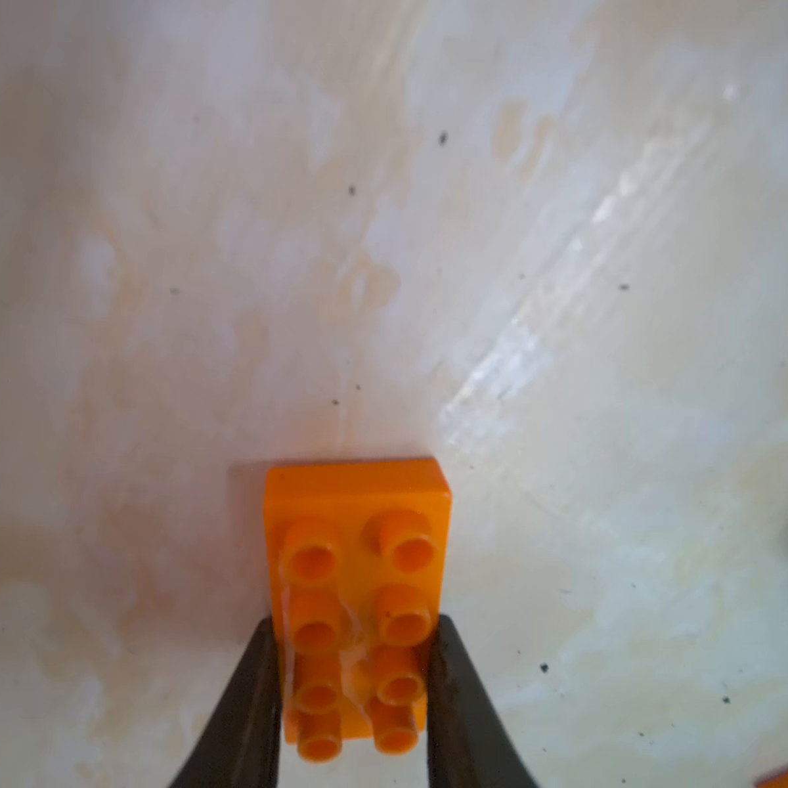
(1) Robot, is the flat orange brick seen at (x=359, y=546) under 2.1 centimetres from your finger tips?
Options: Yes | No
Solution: No
